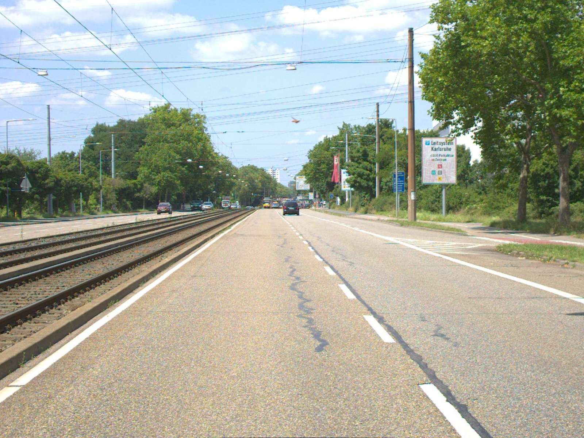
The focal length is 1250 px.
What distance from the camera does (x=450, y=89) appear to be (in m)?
53.5

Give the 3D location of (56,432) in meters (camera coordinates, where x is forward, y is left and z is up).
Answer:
(8.14, 1.53, -1.38)

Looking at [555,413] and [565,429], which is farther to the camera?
[555,413]

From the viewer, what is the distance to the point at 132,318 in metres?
15.7

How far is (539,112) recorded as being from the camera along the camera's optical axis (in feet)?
189

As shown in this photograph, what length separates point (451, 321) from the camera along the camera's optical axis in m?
16.0

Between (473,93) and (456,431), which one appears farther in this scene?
(473,93)

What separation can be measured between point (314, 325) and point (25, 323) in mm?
3715

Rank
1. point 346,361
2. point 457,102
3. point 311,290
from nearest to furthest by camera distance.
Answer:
point 346,361 → point 311,290 → point 457,102

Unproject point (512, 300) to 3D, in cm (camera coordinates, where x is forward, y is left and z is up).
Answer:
(1906, -336, -124)

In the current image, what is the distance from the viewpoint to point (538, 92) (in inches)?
2225

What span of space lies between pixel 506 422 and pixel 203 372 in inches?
127

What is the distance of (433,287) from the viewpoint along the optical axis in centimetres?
2177

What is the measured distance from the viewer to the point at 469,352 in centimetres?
1268

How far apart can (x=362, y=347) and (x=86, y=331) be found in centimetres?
327

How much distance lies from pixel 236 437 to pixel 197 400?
1.49m

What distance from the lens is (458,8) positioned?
5191 centimetres

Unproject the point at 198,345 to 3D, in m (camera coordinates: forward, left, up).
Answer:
(13.09, 0.98, -1.31)

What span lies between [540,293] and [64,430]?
44.5 ft

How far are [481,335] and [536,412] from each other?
5.26 meters

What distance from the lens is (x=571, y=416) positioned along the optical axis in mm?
8993

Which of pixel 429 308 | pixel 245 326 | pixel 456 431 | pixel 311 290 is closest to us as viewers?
pixel 456 431

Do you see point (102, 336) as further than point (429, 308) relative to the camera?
No
